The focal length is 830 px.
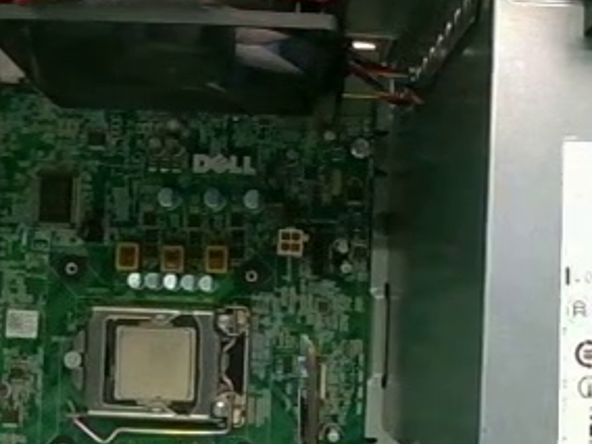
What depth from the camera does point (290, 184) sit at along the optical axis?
349 mm

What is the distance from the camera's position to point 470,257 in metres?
0.223

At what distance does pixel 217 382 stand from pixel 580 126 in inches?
7.22

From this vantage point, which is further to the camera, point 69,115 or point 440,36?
point 69,115

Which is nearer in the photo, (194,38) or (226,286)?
(194,38)

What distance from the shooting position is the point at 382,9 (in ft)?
0.865

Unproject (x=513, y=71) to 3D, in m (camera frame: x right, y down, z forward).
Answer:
(0.054, -0.037, 0.213)

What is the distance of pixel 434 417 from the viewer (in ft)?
0.827

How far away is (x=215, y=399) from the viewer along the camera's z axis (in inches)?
13.19

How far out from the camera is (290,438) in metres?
0.337

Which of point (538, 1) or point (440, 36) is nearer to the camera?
point (538, 1)

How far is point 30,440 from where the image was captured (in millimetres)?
331

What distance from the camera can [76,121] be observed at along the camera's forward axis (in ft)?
1.137

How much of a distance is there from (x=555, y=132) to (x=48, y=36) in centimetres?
13.2

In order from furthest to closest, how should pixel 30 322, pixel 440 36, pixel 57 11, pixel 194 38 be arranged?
pixel 30 322 → pixel 440 36 → pixel 194 38 → pixel 57 11

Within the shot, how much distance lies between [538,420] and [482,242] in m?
0.046

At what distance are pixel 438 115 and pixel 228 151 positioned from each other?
109mm

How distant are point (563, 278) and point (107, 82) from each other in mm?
147

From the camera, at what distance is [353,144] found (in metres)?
0.353

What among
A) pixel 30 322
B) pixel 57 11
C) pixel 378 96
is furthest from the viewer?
pixel 30 322

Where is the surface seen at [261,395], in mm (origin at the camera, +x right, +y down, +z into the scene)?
(-14, 72, 339)

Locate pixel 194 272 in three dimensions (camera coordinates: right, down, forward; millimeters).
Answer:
(-42, 21, 342)

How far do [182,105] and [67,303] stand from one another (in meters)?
0.101
